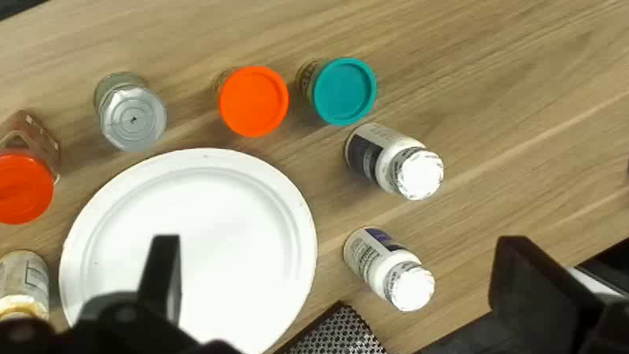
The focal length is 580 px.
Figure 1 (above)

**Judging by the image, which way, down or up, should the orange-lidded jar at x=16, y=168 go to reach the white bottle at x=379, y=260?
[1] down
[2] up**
1

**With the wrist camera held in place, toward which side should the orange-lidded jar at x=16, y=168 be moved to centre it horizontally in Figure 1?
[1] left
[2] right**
2

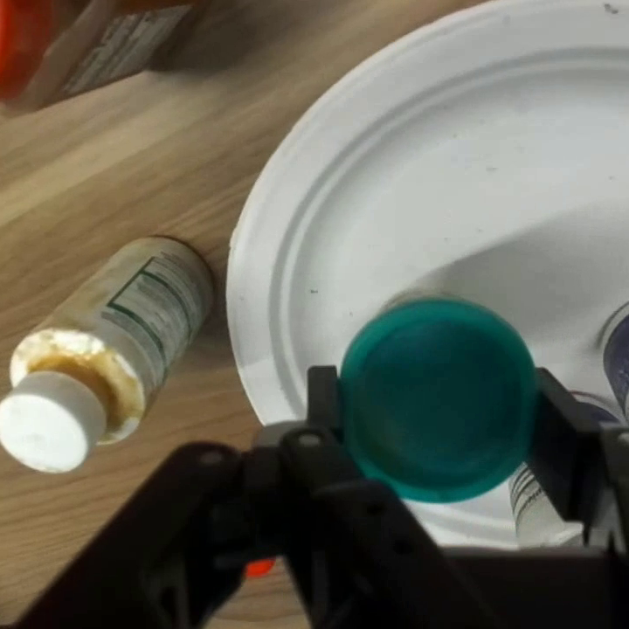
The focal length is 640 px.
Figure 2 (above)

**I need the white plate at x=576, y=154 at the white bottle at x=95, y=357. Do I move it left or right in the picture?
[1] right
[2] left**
2

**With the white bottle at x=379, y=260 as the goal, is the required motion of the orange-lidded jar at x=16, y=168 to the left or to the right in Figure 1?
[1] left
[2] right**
2

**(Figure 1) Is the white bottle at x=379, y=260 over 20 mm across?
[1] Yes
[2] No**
1

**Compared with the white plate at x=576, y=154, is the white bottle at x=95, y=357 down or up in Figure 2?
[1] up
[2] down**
2

